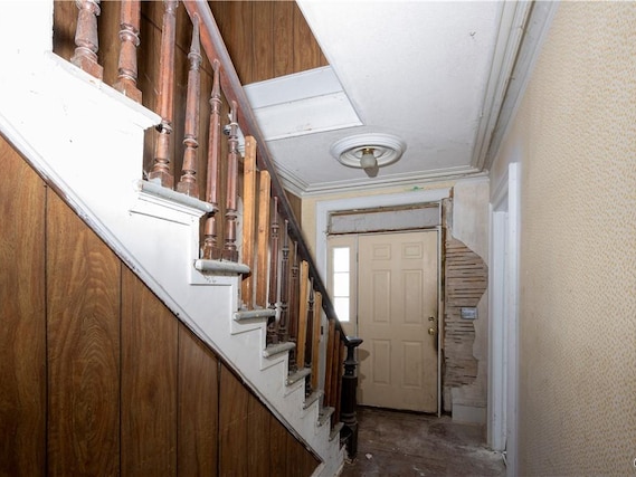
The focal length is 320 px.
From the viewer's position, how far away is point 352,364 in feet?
8.32

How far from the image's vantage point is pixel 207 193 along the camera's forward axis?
1174mm

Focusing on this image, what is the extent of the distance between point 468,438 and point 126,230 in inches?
127

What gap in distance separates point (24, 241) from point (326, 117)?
199cm

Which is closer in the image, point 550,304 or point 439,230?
point 550,304

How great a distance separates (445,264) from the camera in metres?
3.29

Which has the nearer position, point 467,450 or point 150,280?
point 150,280

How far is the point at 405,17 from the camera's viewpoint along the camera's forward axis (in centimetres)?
132

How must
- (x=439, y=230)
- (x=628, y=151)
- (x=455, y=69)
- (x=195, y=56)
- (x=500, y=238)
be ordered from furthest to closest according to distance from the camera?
(x=439, y=230) → (x=500, y=238) → (x=455, y=69) → (x=195, y=56) → (x=628, y=151)

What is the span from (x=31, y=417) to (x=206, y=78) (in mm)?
2023

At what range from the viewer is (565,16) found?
107cm

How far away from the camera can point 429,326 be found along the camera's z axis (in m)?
3.36

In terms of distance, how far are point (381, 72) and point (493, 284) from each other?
6.21ft

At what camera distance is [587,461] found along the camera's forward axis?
2.75 ft

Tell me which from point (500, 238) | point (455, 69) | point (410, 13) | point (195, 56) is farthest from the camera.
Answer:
point (500, 238)

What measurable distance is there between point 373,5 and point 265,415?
1802 mm

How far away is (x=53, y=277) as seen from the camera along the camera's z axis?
2.38ft

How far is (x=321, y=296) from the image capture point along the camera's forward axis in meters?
2.20

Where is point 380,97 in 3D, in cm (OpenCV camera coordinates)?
(37, -83, 192)

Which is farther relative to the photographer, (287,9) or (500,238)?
(500,238)

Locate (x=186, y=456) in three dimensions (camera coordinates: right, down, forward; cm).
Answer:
(-44, 73, 109)

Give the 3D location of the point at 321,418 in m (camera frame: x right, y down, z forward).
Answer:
(0.02, 1.14, 2.06)

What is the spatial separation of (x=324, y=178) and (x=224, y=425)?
2.61 m
